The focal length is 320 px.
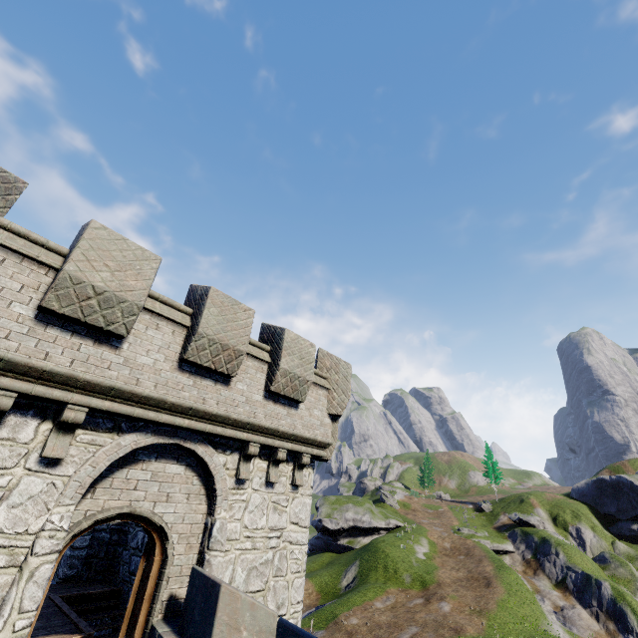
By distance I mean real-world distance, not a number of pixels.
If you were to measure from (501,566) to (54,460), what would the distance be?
46.2 metres

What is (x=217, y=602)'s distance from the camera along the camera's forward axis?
5207 millimetres

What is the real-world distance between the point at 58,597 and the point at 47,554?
7.21 metres

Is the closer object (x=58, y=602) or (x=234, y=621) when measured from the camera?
(x=234, y=621)

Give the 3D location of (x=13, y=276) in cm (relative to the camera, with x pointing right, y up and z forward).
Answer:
(-497, 69, 519)

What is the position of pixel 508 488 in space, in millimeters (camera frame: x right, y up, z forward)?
(45244, -40494, 76000)

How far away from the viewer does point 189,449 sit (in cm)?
716

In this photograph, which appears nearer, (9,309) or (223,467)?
(9,309)

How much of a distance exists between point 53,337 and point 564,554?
56.7m

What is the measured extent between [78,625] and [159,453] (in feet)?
17.2

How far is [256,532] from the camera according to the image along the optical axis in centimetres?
796

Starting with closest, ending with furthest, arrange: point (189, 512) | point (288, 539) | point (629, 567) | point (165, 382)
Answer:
point (165, 382)
point (189, 512)
point (288, 539)
point (629, 567)

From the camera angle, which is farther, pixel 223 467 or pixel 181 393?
pixel 223 467

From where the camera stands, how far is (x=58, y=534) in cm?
506

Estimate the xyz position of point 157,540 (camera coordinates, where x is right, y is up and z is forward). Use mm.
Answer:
(-3362, -4604, 6621)

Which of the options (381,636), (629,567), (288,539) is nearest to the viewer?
(288,539)

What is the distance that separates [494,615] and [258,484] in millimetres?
33231

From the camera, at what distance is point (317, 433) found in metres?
9.82

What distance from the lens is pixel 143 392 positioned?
6211 millimetres

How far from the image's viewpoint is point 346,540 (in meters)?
47.5

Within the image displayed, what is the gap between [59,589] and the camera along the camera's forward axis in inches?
399

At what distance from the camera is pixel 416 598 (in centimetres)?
3125

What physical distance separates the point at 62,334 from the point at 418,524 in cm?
5646
